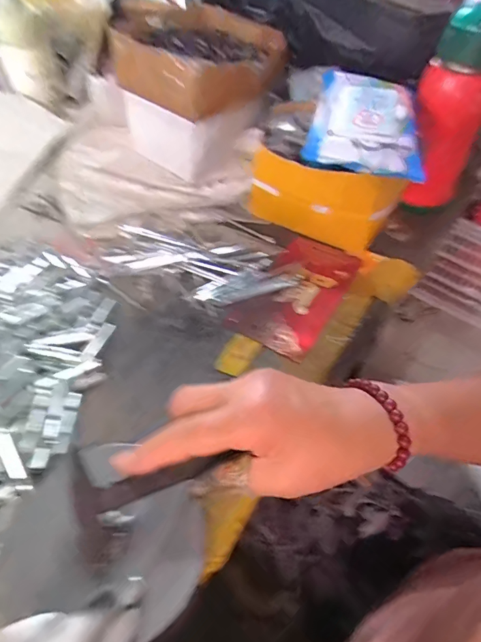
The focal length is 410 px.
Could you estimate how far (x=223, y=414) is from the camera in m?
0.239

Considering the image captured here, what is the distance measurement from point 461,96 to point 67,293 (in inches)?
17.81

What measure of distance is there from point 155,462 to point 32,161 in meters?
0.478

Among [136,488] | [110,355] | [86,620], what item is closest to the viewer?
[86,620]

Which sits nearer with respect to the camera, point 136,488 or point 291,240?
point 136,488

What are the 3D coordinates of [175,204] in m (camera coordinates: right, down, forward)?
(-0.083, -0.147, 0.521)

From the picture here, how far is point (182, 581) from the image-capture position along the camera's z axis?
26.5 centimetres

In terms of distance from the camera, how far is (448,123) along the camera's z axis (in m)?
0.474

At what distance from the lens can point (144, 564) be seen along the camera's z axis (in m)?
0.268

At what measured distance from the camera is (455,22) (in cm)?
42.1

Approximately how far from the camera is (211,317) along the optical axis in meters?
0.412

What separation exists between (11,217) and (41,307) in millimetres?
169

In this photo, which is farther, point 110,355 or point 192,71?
point 192,71

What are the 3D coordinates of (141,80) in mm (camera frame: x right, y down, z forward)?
(-116, -281, 480)

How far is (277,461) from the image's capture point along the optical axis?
0.813 ft

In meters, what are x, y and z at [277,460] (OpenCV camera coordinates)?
(0.022, 0.084, 0.248)

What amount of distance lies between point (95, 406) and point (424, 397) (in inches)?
10.06

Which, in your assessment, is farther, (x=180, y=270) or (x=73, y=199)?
(x=73, y=199)

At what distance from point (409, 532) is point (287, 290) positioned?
28.7 cm

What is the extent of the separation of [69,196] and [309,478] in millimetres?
445

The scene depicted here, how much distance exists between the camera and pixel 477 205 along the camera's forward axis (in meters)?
1.433

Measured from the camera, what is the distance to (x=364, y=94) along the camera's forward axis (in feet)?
1.401

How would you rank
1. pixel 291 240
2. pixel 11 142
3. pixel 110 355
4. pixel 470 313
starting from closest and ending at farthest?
1. pixel 110 355
2. pixel 291 240
3. pixel 11 142
4. pixel 470 313
